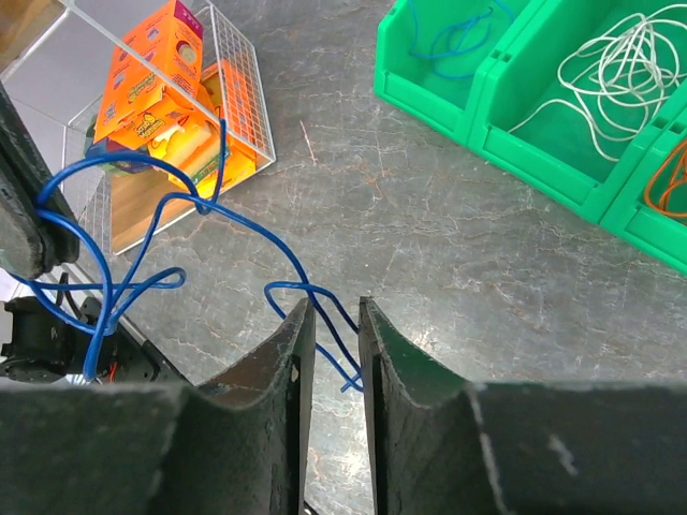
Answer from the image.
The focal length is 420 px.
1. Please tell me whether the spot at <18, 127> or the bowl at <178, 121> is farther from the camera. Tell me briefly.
There isn't a bowl in this view.
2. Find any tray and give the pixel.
<488, 119>
